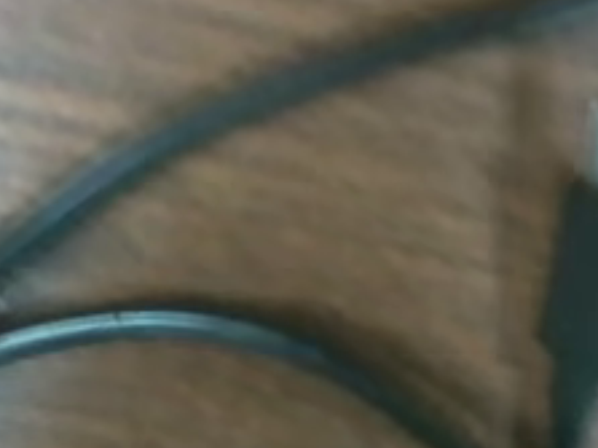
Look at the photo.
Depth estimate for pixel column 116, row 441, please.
8.3 cm
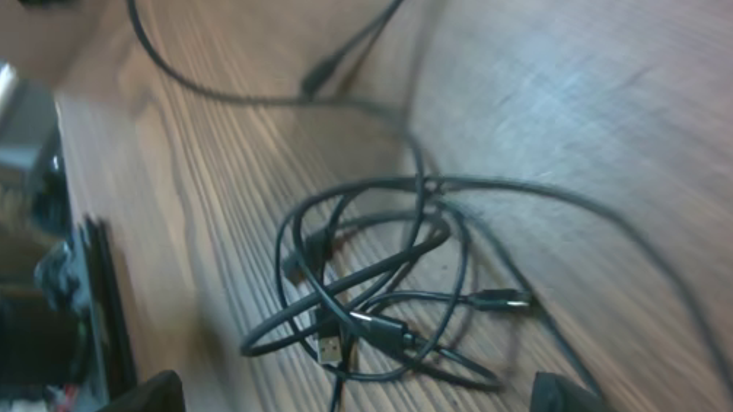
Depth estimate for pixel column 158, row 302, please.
37.4 cm
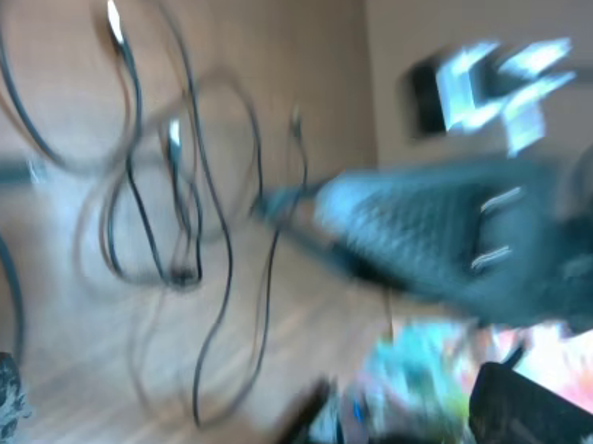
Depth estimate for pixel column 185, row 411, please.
37.0 cm
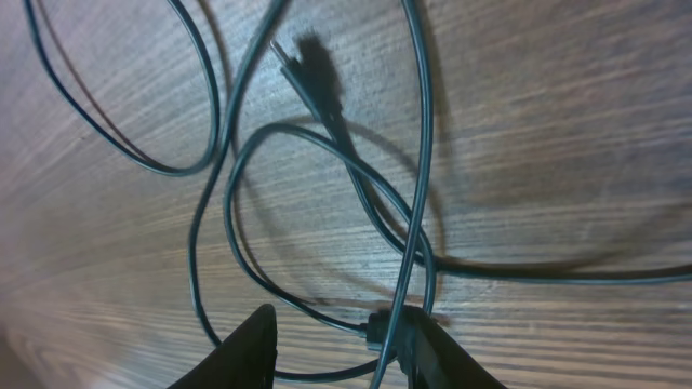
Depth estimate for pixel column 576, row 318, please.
10.9 cm
